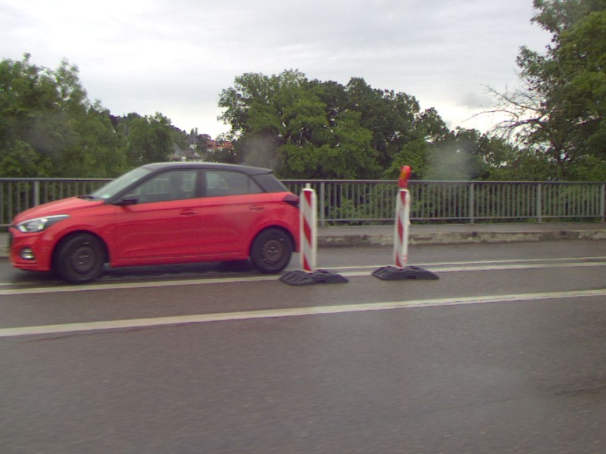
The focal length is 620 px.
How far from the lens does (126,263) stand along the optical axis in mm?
7793

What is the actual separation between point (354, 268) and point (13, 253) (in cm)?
454

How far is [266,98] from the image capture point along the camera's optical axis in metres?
56.3

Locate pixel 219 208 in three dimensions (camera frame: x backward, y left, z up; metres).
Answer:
(-8.21, 1.13, 0.24)

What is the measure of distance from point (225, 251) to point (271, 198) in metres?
0.93

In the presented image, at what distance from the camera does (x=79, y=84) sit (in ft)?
107

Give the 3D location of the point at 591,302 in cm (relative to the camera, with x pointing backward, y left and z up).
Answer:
(-728, -322, -81)

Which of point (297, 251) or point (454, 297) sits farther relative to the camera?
point (297, 251)

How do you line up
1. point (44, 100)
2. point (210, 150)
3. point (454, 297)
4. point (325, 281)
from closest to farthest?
1. point (454, 297)
2. point (325, 281)
3. point (44, 100)
4. point (210, 150)

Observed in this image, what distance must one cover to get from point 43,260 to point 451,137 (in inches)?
2671

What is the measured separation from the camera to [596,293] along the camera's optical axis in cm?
781

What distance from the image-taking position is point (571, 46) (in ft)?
58.7

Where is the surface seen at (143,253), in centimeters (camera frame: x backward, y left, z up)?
(-783, 205, -32)

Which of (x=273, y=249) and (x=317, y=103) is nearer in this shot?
(x=273, y=249)

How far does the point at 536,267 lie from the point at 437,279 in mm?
1981

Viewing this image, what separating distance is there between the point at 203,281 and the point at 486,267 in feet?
13.6

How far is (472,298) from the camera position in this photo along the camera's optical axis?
284 inches

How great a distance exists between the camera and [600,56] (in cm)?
1697

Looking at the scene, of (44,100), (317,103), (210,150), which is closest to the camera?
(44,100)

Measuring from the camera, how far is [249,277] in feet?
26.6

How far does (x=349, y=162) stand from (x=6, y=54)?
1251 inches

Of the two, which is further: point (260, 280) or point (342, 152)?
point (342, 152)

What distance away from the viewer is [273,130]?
63.8 metres
